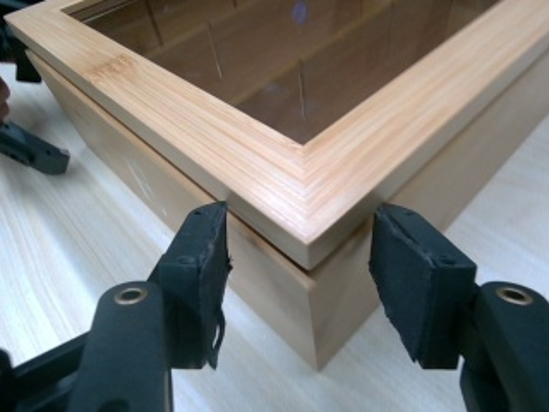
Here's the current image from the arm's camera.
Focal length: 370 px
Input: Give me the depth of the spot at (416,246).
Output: Around 2.9 in.
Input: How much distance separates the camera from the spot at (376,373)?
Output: The depth is 6.0 in.
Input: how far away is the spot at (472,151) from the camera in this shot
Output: It's about 5.7 in away.
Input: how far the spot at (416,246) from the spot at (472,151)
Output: Estimated: 3.5 in.
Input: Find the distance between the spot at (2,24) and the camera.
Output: 9.7 in or so.
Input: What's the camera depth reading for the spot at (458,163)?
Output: The depth is 5.4 in.
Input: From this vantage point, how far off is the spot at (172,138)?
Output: Maybe 4.1 in.
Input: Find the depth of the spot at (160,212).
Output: It's roughly 7.8 in from the lens.
